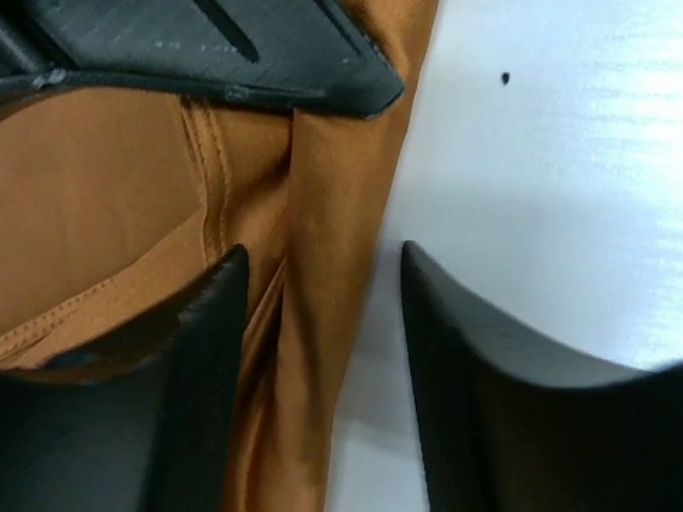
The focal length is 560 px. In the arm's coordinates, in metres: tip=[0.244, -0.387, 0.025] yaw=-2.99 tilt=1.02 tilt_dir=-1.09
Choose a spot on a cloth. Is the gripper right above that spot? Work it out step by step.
Cloth: pixel (74, 212)
Where the gripper would land: (319, 255)
Error right in the picture ≈ -0.112 m
Error up in the picture ≈ 0.013 m
Picture right, in the arm's axes = (cos(yaw), sin(yaw)) = (cos(-2.99), sin(-2.99)) = (-0.989, -0.151)
Picture up, in the arm's axes = (-sin(yaw), cos(yaw)) = (0.151, -0.989)
Move = error right × picture right + error up × picture up = -0.112 × (-0.989, -0.151) + 0.013 × (0.151, -0.989) = (0.113, 0.004) m
New position = tip + move = (0.244, -0.387) + (0.113, 0.004) = (0.357, -0.383) m
Distance to move = √(0.113² + 0.004²) = 0.113 m
Lined up (within 0.02 m)? 0.113 ≥ 0.02, so no
